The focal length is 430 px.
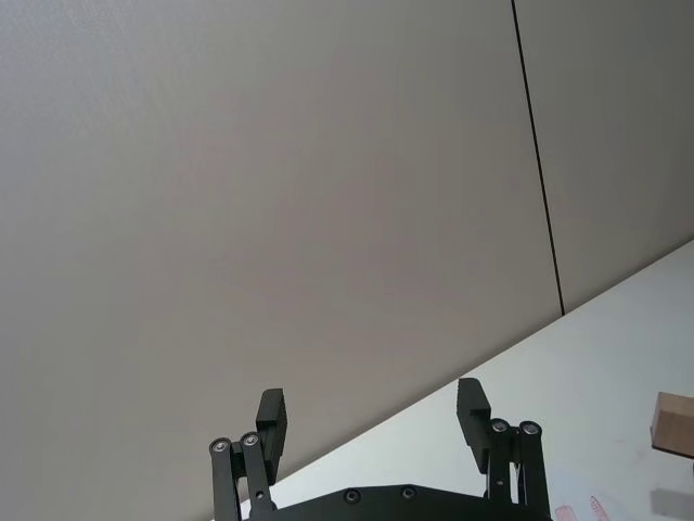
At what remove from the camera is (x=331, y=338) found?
1.369ft

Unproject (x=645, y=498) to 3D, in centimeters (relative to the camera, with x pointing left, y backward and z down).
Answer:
(-19.6, -27.6, 15.4)

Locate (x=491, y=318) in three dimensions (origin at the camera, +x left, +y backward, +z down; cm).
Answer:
(-17.5, -51.2, 6.7)

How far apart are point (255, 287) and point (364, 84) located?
0.213m

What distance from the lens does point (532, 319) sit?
548 mm

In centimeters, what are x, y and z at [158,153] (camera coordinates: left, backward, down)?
(14.6, -33.1, -8.5)

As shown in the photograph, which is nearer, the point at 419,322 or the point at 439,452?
the point at 439,452

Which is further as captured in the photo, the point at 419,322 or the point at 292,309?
the point at 419,322

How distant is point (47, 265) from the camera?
309 millimetres

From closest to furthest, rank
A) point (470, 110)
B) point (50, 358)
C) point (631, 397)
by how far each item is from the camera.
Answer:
point (50, 358) → point (631, 397) → point (470, 110)

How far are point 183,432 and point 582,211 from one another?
1.776 ft

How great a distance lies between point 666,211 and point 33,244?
80.3 cm

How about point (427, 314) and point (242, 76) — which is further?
point (427, 314)

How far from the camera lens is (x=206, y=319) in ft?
1.190

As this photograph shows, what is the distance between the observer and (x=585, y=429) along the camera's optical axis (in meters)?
0.332

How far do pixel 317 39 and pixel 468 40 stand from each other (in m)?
0.173

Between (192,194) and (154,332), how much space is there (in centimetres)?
11.6

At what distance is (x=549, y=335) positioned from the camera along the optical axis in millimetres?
441

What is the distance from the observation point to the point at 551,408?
0.357 metres

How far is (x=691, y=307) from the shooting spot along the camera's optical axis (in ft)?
1.429

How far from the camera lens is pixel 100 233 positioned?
0.321 m

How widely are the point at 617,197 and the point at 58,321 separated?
67.1 centimetres

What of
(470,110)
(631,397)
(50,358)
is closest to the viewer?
(50,358)
